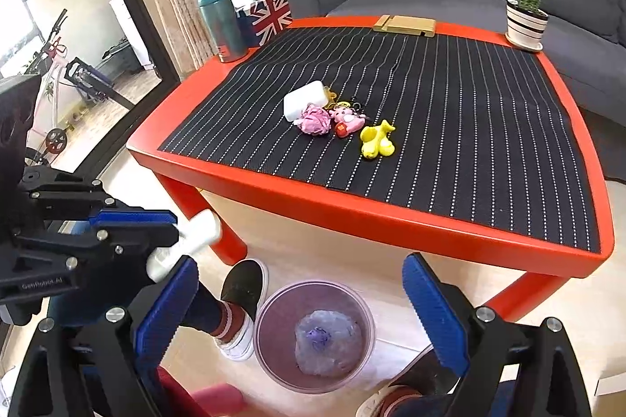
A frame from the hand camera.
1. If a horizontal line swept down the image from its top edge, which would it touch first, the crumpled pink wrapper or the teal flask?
the teal flask
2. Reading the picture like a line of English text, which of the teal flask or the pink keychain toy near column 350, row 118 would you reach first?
the teal flask
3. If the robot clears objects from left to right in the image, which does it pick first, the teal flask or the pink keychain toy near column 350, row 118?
the teal flask
